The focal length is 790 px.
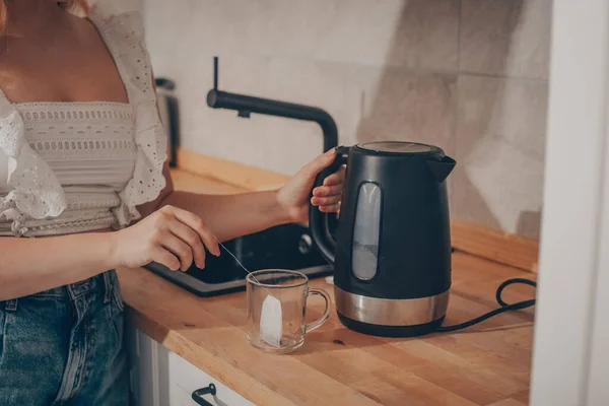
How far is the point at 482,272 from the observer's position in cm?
143

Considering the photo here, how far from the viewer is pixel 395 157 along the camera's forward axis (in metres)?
1.06

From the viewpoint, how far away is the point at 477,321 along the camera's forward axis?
1.16 m

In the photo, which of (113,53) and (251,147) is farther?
(251,147)

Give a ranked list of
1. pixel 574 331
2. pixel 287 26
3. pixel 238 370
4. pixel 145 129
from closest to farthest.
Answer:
pixel 574 331
pixel 238 370
pixel 145 129
pixel 287 26

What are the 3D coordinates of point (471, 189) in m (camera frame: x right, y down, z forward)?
(0.32, -0.03, 1.50)

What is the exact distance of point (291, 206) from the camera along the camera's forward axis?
136 centimetres

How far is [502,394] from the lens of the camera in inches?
37.3

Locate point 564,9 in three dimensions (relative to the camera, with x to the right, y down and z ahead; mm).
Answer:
(212, -158, 644)

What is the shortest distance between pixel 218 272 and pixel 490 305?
0.62 metres

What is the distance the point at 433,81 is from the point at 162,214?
0.69 meters

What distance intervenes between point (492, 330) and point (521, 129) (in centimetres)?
42

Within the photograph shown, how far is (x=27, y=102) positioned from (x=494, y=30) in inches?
31.5

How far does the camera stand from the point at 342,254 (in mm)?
1123

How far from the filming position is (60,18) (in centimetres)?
130

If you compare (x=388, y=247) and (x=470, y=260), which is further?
(x=470, y=260)

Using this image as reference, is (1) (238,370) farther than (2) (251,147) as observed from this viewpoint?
No

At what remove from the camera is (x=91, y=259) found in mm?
1089

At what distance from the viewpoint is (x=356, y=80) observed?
1.71 metres

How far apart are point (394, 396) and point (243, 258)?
0.82m

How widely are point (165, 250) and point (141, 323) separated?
222 millimetres

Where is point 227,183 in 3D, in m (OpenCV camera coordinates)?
(-0.21, -0.05, 2.15)

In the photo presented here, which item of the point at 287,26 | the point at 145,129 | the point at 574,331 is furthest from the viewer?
the point at 287,26
